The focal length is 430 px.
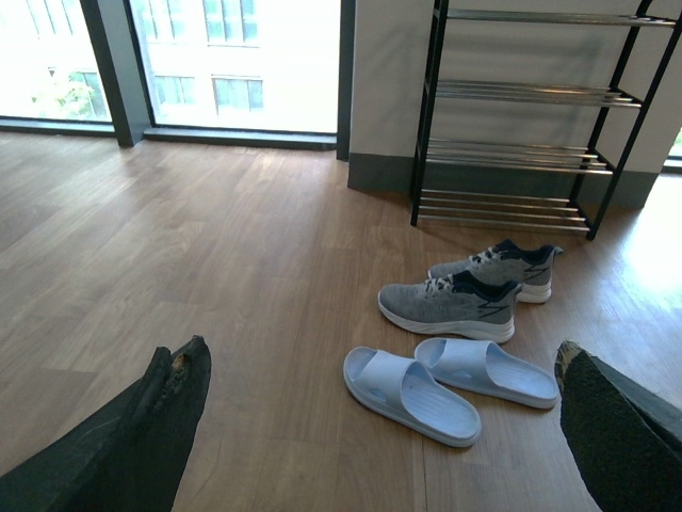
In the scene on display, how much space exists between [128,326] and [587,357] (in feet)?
2.78

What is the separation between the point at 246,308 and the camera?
85.0cm

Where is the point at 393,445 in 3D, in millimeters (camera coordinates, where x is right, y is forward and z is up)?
(77, 615, -265)

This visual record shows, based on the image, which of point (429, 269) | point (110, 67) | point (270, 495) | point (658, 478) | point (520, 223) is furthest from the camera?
point (110, 67)

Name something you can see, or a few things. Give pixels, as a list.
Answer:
- shoe rack [522,101]

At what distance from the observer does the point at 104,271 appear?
3.119ft

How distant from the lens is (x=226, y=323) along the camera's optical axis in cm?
81.4

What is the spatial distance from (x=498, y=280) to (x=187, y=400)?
76.2 cm

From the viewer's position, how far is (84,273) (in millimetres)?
943

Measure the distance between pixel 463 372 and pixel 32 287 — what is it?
89.4cm

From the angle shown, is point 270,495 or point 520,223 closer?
point 270,495

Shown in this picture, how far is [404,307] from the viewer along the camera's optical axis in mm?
809

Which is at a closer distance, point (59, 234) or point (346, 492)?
point (346, 492)

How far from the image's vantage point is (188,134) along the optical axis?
172.2 centimetres

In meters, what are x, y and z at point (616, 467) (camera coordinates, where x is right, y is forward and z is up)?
(0.052, 0.079, -0.039)

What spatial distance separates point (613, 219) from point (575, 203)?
0.383 ft

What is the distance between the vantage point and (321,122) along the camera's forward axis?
1887mm

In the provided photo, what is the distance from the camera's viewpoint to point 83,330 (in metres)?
0.79
